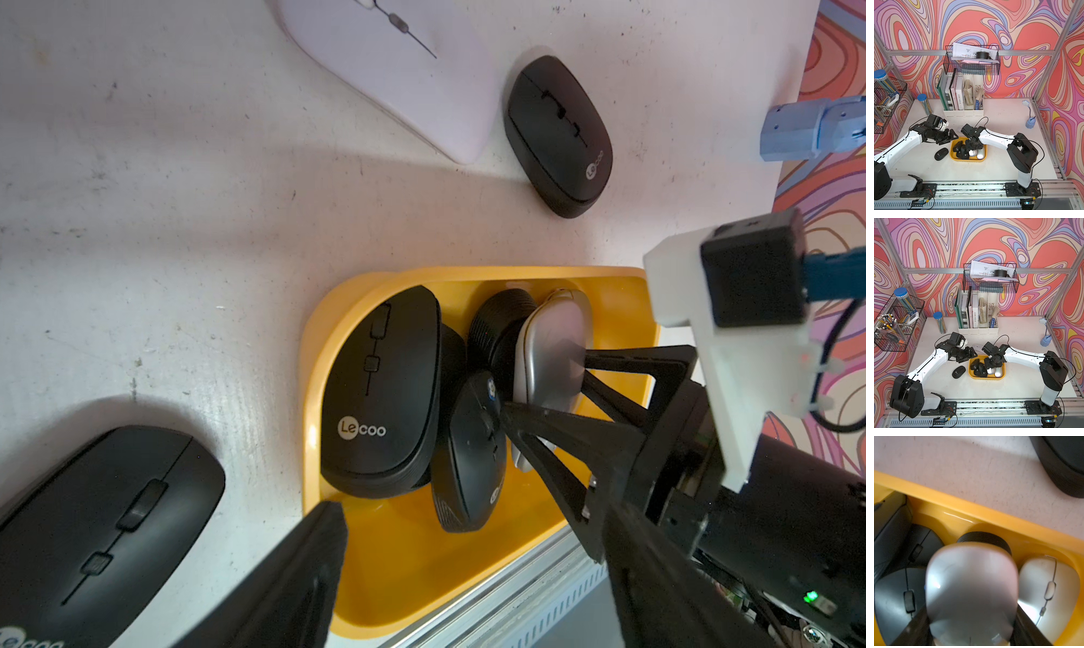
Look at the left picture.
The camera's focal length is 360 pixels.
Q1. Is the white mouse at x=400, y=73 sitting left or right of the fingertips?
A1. left

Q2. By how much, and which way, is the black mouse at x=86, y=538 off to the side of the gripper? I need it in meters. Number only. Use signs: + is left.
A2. 0.135

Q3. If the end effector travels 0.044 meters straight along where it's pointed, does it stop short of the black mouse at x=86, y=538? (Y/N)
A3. N

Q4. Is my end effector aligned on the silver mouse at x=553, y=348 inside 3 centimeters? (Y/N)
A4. N

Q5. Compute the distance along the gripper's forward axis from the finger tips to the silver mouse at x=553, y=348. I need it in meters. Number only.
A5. 0.126

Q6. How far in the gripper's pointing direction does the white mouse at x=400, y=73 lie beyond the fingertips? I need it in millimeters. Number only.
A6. 138

